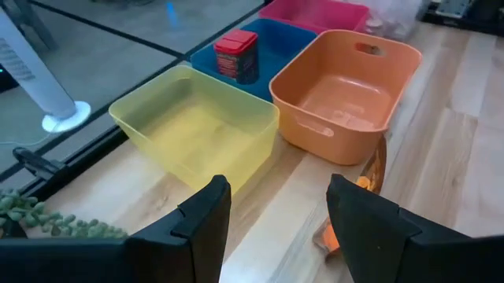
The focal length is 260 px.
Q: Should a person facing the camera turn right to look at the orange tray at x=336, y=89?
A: no
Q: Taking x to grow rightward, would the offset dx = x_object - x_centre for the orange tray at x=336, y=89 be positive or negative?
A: positive
